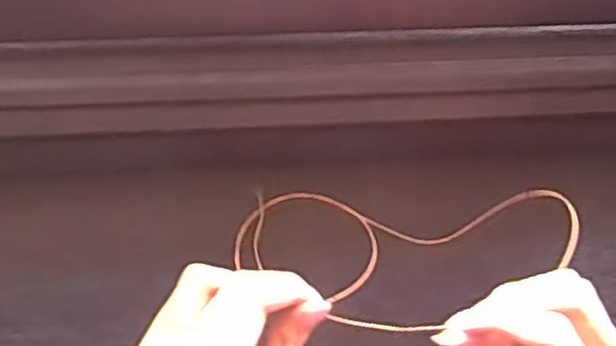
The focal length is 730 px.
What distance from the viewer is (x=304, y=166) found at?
1.558ft

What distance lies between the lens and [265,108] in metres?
0.398

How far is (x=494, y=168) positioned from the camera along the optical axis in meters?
0.437

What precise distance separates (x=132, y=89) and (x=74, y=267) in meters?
0.111

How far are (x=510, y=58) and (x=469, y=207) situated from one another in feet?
0.328

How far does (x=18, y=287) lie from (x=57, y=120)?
102mm

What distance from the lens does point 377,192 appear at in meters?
0.466

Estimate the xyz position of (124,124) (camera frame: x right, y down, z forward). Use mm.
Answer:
(-100, -26, 401)

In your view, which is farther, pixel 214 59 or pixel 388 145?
pixel 388 145

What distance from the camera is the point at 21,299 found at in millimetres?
427

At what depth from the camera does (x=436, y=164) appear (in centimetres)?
45.5

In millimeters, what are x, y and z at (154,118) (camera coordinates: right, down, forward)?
(-84, -30, 400)

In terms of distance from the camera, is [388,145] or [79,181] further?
[388,145]

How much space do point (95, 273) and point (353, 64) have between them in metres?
0.190

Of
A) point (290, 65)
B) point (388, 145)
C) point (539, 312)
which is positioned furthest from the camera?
point (388, 145)

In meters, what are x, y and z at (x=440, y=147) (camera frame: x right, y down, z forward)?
(0.083, -0.016, 0.452)

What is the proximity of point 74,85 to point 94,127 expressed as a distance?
2.5cm

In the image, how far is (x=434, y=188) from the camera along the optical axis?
45.5 centimetres

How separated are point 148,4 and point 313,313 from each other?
0.298 m

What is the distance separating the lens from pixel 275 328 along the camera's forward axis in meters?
0.369

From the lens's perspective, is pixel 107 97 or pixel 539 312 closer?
pixel 539 312

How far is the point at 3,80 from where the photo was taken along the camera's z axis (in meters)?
0.395

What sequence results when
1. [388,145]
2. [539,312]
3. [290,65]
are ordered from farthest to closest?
1. [388,145]
2. [290,65]
3. [539,312]
